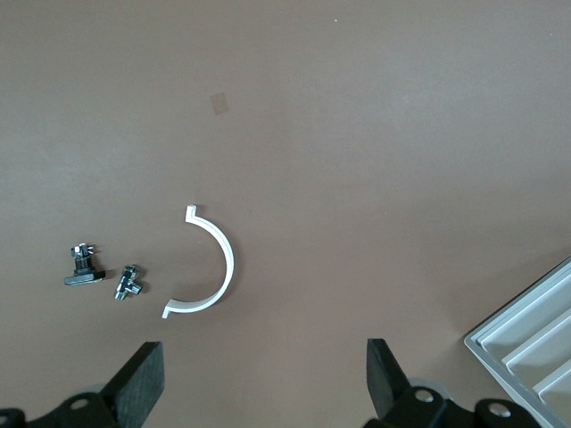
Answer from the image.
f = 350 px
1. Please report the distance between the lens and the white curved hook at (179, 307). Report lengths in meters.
0.571 m
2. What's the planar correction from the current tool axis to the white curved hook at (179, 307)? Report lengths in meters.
left 0.170 m, then down 0.121 m
